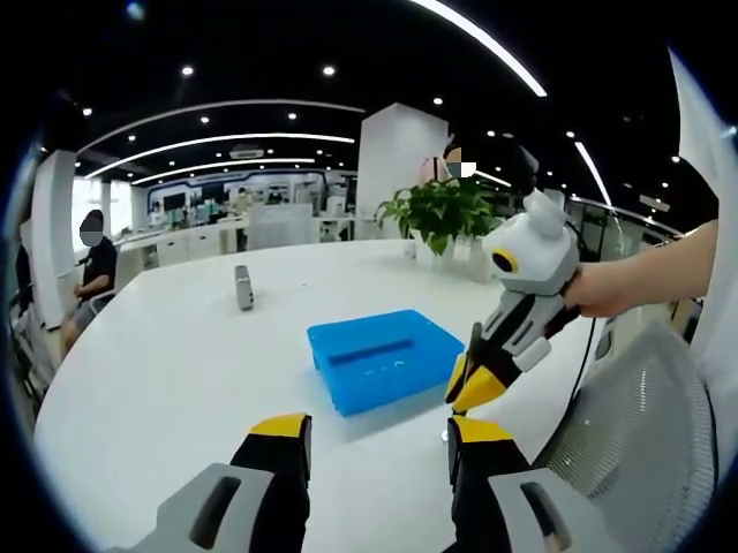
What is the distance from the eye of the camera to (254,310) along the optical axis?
0.450 m

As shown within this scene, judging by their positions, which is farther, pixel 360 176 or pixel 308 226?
pixel 360 176

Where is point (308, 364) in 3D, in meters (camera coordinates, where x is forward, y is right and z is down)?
(0.316, -0.102, 0.091)

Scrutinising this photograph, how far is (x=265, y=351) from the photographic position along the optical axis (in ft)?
1.085

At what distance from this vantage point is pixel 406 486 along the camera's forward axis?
0.164 metres

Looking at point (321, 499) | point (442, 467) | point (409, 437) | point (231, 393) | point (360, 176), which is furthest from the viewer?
point (360, 176)

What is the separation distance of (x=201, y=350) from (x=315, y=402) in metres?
0.222

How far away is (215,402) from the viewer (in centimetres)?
22.0

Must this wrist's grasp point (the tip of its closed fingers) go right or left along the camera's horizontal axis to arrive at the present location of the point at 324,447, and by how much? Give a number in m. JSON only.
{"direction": "left", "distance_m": 0.059}

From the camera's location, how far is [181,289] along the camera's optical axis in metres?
0.517

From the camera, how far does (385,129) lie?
2757 millimetres

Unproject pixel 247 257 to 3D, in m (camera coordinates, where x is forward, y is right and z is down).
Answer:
(0.854, -0.539, -0.165)

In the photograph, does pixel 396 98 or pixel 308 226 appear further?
pixel 396 98

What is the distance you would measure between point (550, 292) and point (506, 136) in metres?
4.381

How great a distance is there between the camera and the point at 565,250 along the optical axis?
0.502ft

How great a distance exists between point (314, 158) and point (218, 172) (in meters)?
2.065

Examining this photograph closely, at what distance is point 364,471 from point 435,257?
732mm

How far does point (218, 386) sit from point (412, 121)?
3.537m

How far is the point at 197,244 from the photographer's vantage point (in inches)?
74.11

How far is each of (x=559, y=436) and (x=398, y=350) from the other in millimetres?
260

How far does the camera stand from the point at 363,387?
226mm

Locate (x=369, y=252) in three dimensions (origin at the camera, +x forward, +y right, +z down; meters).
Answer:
(0.977, -0.053, -0.187)

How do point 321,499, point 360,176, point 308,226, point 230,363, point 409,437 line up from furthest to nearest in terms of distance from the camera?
1. point 360,176
2. point 308,226
3. point 230,363
4. point 409,437
5. point 321,499

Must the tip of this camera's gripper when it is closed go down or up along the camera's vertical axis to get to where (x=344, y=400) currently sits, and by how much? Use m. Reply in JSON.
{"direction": "down", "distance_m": 0.041}

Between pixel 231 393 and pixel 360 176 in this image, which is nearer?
pixel 231 393

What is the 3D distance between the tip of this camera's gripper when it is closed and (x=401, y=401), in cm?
16.3

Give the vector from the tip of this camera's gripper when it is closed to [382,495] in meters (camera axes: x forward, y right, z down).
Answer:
(0.039, -0.004, 0.106)
